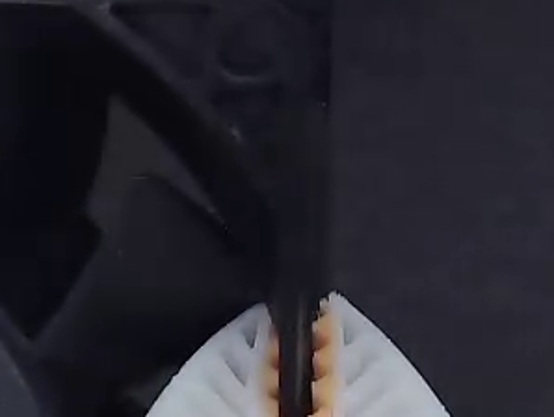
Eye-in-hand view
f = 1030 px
<question>i need the depth for pixel [499, 200]
A) 0.105 metres
B) 0.246 metres
C) 0.069 metres
D) 0.161 metres</question>
<answer>B</answer>
<question>Depth estimate for pixel [402, 136], please.
A) 0.114 metres
B) 0.248 metres</question>
<answer>B</answer>
<question>Could you estimate how far pixel [553, 157] is from the camera?
A) 0.090 metres
B) 0.240 metres
C) 0.392 metres
D) 0.147 metres</question>
<answer>B</answer>
<question>the camera and pixel [514, 259] more than 0.14 metres apart?
A) No
B) Yes</question>
<answer>B</answer>
<question>Let me know whether pixel [445, 86] is farther from the camera than 0.4 metres.
A) No
B) Yes</question>
<answer>A</answer>
